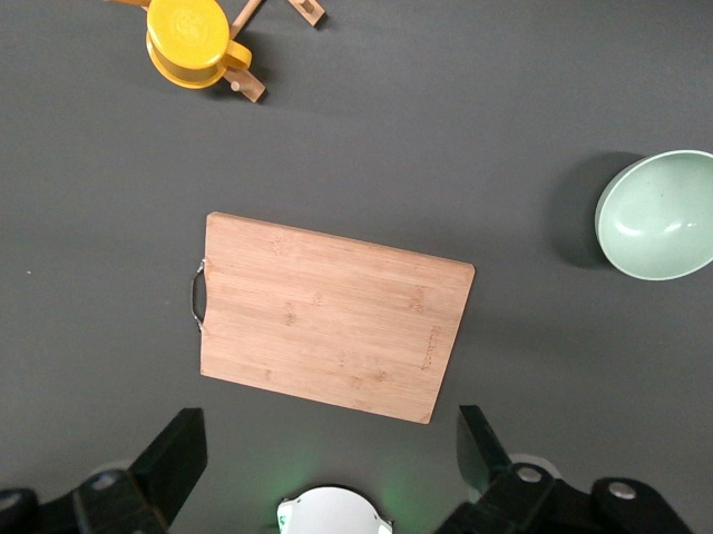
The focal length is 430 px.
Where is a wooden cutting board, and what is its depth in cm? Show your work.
Location: (340, 322)
Edges: (207, 293), (452, 345)
Span in pixels = √((452 - 207)² + (345 - 293)²) = 250 px
Real span ≈ 32.7 cm
Depth = focal length · real span / span in pixels = 430 · 32.7 / 250 = 56.2 cm
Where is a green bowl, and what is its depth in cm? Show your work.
Location: (654, 210)
Edges: (653, 156), (653, 279)
Span in pixels = 279 - 156 = 123 px
Real span ≈ 13.0 cm
Depth = focal length · real span / span in pixels = 430 · 13.0 / 123 = 45.4 cm
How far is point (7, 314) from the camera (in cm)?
62.3
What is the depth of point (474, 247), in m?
0.519
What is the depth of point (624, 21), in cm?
42.4
